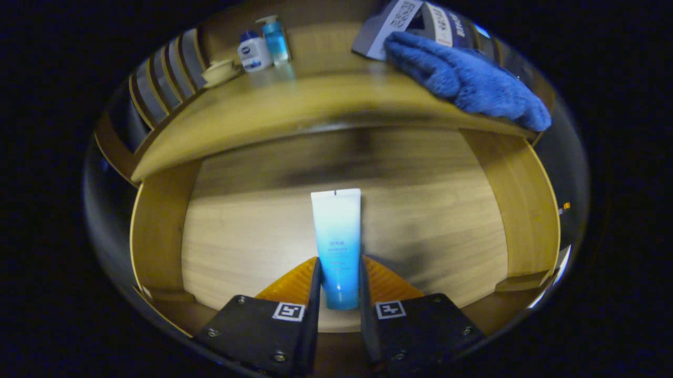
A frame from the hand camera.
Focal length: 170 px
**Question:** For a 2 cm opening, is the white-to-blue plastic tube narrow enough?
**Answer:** No.

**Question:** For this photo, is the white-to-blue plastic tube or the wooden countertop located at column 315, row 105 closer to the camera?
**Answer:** wooden countertop

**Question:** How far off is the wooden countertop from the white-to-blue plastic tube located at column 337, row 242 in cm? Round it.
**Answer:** 12

